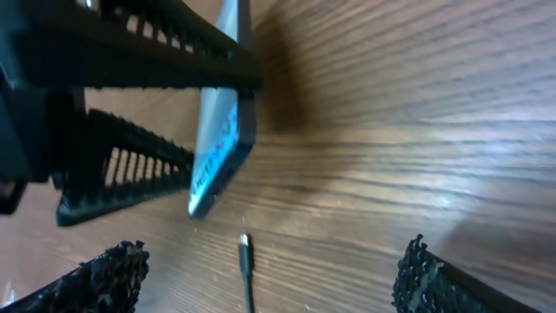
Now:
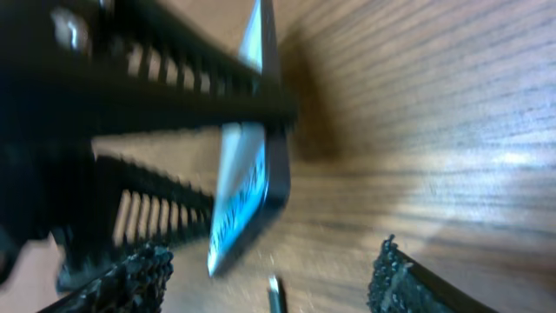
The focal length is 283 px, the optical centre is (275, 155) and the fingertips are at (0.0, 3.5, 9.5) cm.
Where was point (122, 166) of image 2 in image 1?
[113, 121]
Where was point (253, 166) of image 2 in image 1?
[226, 122]
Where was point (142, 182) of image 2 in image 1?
[130, 136]
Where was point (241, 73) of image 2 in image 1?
[219, 44]
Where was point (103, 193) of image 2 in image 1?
[96, 145]
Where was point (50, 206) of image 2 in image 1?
[50, 151]
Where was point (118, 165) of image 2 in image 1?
[110, 120]
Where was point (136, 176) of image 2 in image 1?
[126, 131]
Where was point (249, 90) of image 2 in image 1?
[225, 60]
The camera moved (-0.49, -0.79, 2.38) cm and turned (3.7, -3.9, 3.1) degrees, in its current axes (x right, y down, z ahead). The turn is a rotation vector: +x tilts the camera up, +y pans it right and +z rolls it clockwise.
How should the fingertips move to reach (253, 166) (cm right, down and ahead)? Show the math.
In image 1: (226, 122)
Lens distortion: small
Corrected for the turn = (226, 122) rotated by (-3.7, 3.9, -3.1) degrees = (245, 143)
Disparity in y = 143 - 166 = -23 px
Pixels from centre = 143 - 155 = -12 px
Depth = (focal length * move down - pixels from centre * move ahead) / disparity = (283 * (-0.79) - (-12) * 2.38) / (-23) = (-223.57 - (-28.56)) / (-23) = -195.01 / (-23) = 8.5 cm
Right of the camera = (x - centre x) * depth / focal length = (253 - 275) * 8.5 / 283 = -0.7 cm
Down from the camera = (y - centre y) * depth / focal length = (166 - 155) * 8.5 / 283 = 0.3 cm
From the fingertips = (right, down, depth) - fingertips = (-0.7, 0.3, 8.5) - (0.0, 3.5, 9.5) = (-0.7, -3.2, -1.0) cm
Between the fingers? no
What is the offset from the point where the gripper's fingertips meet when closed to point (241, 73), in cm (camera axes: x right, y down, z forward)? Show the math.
In image 1: (219, 44)
Lens distortion: small
Corrected for the turn = (219, 44) rotated by (-3.7, 3.9, -3.1) degrees = (235, 68)
Disparity in x = 235 - 241 = -6 px, too small to triangulate
Depth by eye ~ 8.3 cm
Right of the camera = (x - centre x) * depth / focal length = (241 - 275) * 8.3 / 283 = -1.0 cm
Down from the camera = (y - centre y) * depth / focal length = (73 - 155) * 8.3 / 283 = -2.4 cm
From the fingertips = (right, down, depth) - fingertips = (-1.0, -2.4, 8.3) - (0.0, 3.5, 9.5) = (-1.0, -5.9, -1.2) cm
Between the fingers? no
